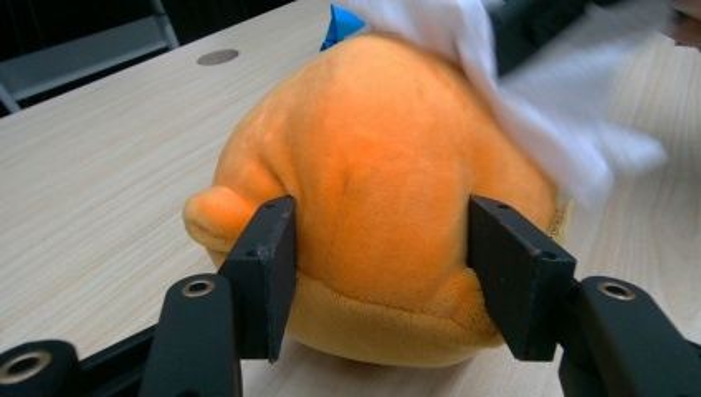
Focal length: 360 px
* **nearest pick (the round orange plush toy near <372, 191>, the spot at <381, 50>):** the round orange plush toy near <372, 191>
* **camera-nearest of the spot at <230, 214> and the spot at <301, 382>:** the spot at <230, 214>
* **estimated depth of the spot at <572, 119>:** 116 millimetres
* **range offset the spot at <113, 81> behind the spot at <149, 116>:** 74 millimetres
* **the spot at <25, 111> depth from viewpoint:** 363 millimetres
